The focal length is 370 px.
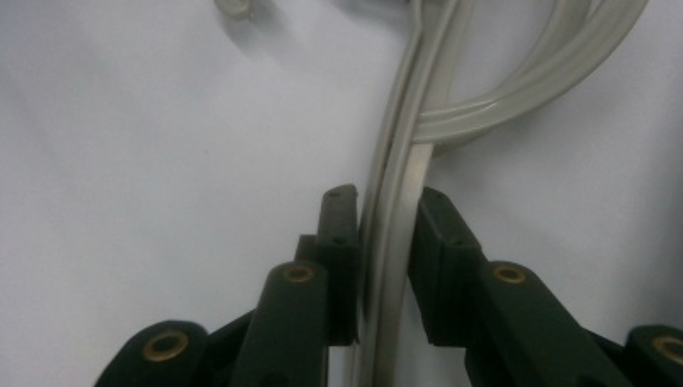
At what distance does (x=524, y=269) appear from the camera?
0.07m

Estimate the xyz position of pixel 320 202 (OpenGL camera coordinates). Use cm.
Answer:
(-0.7, -0.3, -13.0)

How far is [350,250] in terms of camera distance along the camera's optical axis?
0.07m

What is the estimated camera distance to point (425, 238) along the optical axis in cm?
8.1

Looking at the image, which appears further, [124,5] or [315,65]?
[124,5]

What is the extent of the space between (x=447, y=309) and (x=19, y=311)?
0.17 meters

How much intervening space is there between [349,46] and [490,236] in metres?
0.09

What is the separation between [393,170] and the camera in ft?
0.29

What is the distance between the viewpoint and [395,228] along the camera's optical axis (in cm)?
8.7

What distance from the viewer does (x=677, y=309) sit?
0.10 m

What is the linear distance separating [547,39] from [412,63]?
3.4 centimetres

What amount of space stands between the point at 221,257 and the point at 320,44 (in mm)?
88

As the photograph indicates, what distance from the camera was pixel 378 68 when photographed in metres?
0.14

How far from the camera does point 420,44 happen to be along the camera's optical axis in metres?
0.10

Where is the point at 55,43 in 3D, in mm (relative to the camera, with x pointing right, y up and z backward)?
(-133, 70, -172)

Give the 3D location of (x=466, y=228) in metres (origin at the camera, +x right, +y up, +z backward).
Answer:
(0.026, -0.007, -0.077)

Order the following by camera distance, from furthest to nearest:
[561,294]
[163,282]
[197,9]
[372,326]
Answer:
[197,9] → [163,282] → [561,294] → [372,326]

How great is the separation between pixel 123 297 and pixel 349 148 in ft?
0.33

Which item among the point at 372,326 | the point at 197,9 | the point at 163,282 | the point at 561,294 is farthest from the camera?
the point at 197,9

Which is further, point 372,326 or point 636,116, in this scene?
point 636,116

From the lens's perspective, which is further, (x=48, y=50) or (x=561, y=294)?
(x=48, y=50)

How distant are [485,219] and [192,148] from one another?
110mm

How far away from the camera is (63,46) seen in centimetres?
17.0
